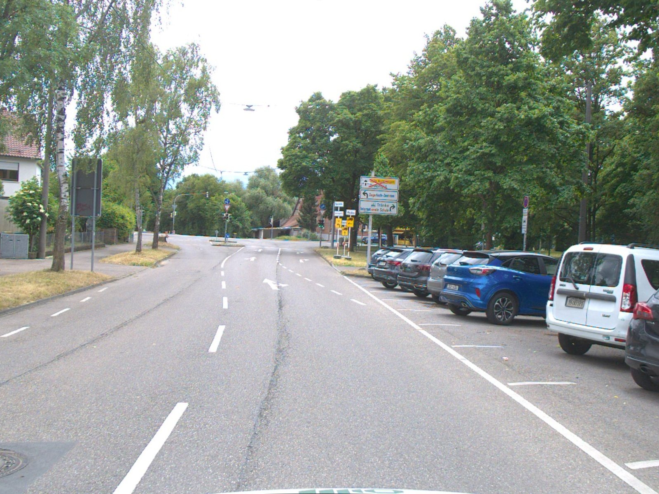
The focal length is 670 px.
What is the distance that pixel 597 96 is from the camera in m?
35.8

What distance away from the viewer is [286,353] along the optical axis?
942cm

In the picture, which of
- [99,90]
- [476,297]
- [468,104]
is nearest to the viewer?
[476,297]

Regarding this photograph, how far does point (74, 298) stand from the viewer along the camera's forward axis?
58.8 ft

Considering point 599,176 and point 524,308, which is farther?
point 599,176

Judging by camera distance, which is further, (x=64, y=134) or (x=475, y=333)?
(x=64, y=134)

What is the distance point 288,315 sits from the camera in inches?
549

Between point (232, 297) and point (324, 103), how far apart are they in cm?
4027

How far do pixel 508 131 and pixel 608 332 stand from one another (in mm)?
23030

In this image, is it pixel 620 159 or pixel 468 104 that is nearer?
pixel 468 104

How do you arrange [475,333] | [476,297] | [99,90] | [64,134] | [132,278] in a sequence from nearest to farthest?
[475,333] < [476,297] < [99,90] < [64,134] < [132,278]

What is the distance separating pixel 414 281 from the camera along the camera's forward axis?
1893 centimetres

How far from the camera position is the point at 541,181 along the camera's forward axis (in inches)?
1080

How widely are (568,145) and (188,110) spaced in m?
27.9

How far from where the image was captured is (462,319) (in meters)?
14.0

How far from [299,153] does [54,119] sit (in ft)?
109

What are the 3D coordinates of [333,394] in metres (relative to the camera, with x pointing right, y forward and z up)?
(0.04, 6.95, -1.47)

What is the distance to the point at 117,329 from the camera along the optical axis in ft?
39.1

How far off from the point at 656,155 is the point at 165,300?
19.7m

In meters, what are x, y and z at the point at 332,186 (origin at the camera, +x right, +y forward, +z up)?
(0.24, 55.26, 4.80)

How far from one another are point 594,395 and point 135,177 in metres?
33.1

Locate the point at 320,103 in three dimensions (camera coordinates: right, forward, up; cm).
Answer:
(-79, 5633, 1158)

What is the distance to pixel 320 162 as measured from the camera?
54.5 metres
